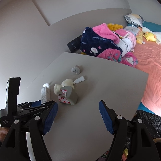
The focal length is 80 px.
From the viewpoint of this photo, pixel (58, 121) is 0.187 m away.
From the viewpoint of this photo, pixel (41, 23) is 0.308 m away.
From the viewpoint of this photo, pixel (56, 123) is 0.186 m away.
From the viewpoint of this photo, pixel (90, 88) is 0.221 m away.
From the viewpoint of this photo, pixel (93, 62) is 0.292 m away.
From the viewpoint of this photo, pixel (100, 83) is 0.220 m away.
